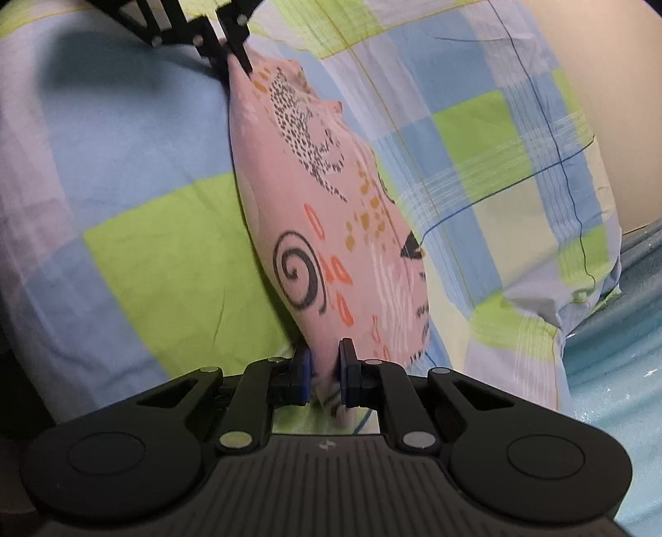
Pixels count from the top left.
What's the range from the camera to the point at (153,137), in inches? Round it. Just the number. 5
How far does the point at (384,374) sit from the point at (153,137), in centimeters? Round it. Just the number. 16
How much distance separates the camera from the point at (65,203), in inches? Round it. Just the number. 4
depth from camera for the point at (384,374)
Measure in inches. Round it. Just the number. 4
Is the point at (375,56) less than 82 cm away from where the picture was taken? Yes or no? yes
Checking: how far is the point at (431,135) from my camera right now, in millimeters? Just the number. 467
